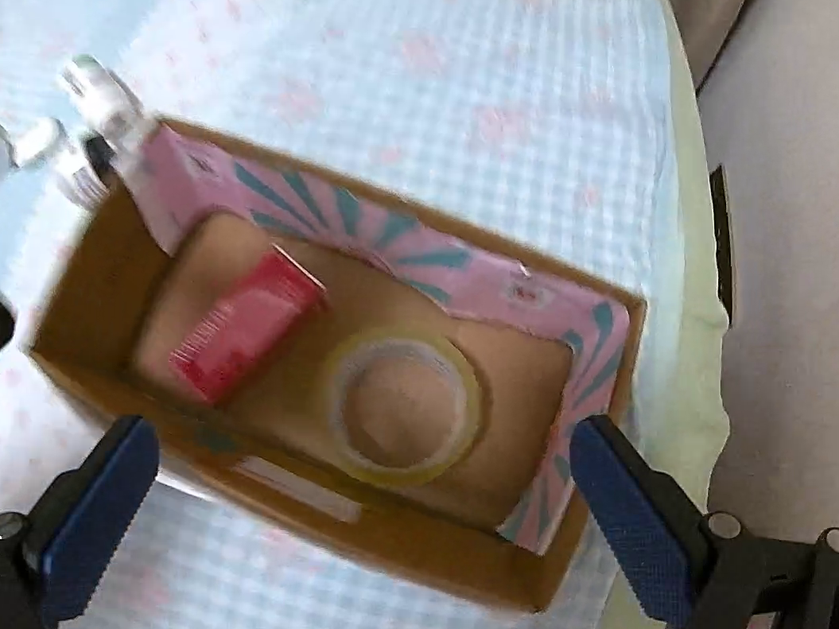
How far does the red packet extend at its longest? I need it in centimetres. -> I'd say 10.3 cm.
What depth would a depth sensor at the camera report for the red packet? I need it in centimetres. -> Somewhere near 28.3 cm.
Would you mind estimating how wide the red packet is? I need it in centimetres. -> Around 4.5 cm, I'd say.
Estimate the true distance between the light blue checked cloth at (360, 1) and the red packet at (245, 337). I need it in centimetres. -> ~33.8 cm
